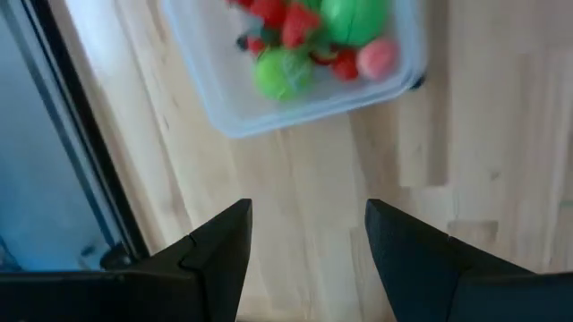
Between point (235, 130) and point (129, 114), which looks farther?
point (129, 114)

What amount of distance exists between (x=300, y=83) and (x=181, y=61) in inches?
5.67

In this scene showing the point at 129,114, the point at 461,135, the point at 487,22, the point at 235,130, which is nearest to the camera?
the point at 487,22

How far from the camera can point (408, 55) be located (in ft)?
0.762

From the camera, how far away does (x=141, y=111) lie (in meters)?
0.352

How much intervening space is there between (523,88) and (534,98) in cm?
1.2

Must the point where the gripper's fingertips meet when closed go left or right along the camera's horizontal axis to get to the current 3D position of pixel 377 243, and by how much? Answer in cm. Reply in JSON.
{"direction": "right", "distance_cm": 1.9}

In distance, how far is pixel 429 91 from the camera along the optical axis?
0.835ft

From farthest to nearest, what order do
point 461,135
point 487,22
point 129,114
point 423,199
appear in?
point 129,114 → point 423,199 → point 461,135 → point 487,22

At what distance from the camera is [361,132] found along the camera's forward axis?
285mm

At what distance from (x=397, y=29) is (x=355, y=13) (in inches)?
2.22

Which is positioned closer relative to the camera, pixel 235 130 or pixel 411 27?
pixel 411 27

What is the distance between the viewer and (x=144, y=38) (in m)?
0.313

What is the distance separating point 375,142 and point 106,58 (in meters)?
0.321

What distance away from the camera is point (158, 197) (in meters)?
0.402

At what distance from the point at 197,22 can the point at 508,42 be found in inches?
10.90

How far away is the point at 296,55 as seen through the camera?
0.244 m

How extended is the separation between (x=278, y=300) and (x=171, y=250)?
389 mm

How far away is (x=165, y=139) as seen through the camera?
35.9 centimetres

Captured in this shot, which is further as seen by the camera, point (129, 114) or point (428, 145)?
point (129, 114)

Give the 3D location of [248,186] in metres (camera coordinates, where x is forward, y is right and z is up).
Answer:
(0.350, -0.049, -0.028)

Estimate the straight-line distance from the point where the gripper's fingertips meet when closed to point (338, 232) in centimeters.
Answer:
24.3

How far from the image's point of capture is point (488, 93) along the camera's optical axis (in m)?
0.243

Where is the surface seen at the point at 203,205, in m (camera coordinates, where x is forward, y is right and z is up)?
(0.384, -0.113, -0.055)

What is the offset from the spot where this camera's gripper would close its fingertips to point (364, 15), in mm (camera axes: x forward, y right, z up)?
(95, 44, 124)

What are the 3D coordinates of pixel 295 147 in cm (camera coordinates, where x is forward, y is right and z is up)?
(31.1, 0.8, 1.8)

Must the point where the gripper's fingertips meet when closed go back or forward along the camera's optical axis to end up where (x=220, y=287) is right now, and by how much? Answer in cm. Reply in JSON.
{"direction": "back", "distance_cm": 4.0}
